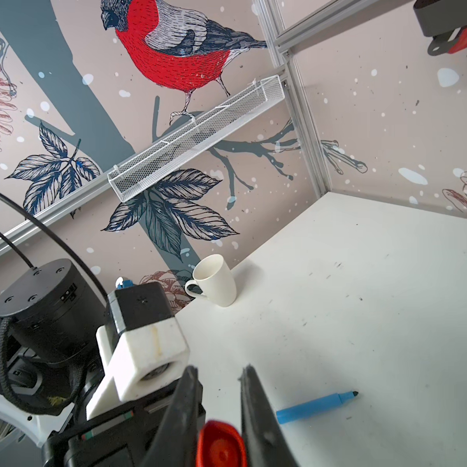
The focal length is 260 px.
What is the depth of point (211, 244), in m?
0.778
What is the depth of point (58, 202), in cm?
56.9
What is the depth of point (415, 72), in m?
0.492
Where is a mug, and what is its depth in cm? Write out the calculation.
Position in the image: (211, 274)
Endpoints: (193, 271), (235, 285)
Size in pixels = sqrt((235 - 193)^2 + (285 - 271)^2) = 44 px
True size ≈ 10.6 cm
Depth = focal length * true size / size in pixels = 260 * 10.6 / 44 = 62.6 cm
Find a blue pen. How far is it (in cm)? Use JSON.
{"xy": [328, 402], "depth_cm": 37.1}
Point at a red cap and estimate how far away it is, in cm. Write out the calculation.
Position in the image: (222, 451)
Endpoints: (198, 443), (243, 443)
Size in pixels = 243 - 198 = 45 px
True size ≈ 1.1 cm
Depth = focal length * true size / size in pixels = 260 * 1.1 / 45 = 6.4 cm
